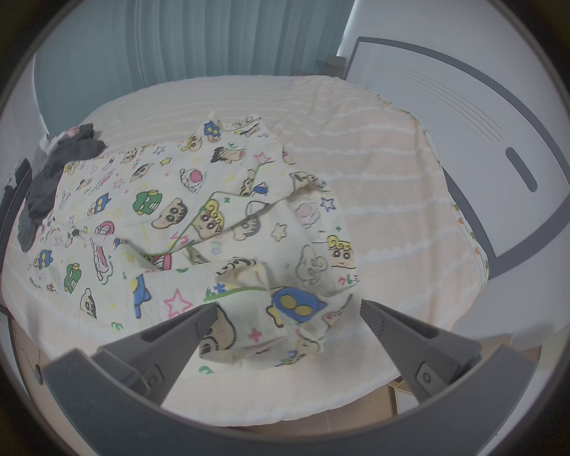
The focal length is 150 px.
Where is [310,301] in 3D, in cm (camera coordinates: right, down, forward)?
(2.3, 6.5, 12.8)

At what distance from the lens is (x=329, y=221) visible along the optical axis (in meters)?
0.204

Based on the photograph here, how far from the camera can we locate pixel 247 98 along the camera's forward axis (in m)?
0.438

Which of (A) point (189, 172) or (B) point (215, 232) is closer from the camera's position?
(B) point (215, 232)

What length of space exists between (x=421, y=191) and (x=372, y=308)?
0.355m

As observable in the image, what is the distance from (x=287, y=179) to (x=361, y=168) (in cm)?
18.3

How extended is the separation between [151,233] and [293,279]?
0.582 ft

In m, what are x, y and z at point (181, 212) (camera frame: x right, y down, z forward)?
(-0.138, -0.021, 0.180)

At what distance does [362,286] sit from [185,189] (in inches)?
10.81

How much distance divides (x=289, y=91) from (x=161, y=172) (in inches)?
24.53

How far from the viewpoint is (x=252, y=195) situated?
19.1 cm

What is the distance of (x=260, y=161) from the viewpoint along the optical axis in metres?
0.217

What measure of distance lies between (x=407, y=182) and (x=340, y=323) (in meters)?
0.330

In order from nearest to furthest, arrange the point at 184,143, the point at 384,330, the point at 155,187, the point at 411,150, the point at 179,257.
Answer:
the point at 384,330 → the point at 179,257 → the point at 155,187 → the point at 184,143 → the point at 411,150

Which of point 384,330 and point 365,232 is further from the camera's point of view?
point 365,232

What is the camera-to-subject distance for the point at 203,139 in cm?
24.2

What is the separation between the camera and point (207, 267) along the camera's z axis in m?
0.122

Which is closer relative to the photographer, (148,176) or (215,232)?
(215,232)

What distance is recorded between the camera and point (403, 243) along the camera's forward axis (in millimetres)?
210

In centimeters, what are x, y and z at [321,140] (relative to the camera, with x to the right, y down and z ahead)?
(8.4, -20.1, 31.9)

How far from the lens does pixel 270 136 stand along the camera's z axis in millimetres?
230

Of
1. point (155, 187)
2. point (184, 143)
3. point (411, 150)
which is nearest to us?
point (155, 187)

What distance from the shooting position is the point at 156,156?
22.4 centimetres
